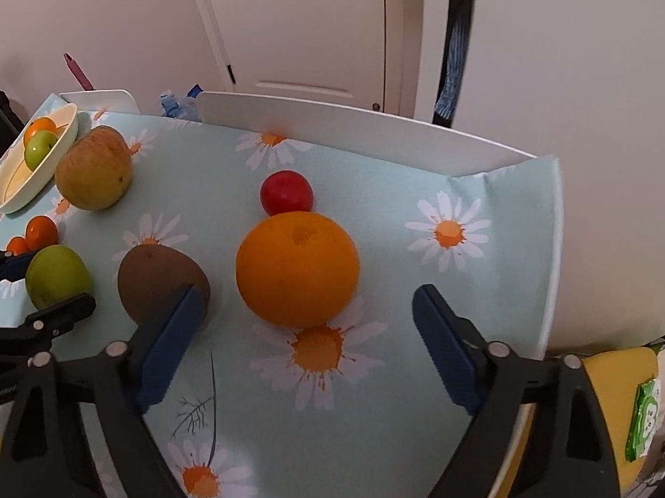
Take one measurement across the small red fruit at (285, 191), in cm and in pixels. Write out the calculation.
Physical size: about 3.0 cm
Opposite edges: (260, 194), (311, 189)
Apparent size = sqrt((311 - 260)^2 + (194 - 189)^2) = 51 px
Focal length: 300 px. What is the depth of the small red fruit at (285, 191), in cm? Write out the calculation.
Distance = focal length * physical size / apparent size = 300 * 3.0 / 51 = 17.6 cm
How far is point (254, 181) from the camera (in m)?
0.20
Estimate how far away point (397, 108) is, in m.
1.10
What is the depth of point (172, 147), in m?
0.24
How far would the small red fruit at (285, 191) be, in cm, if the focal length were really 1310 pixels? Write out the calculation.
Distance = focal length * physical size / apparent size = 1310 * 3.0 / 51 = 77.1 cm
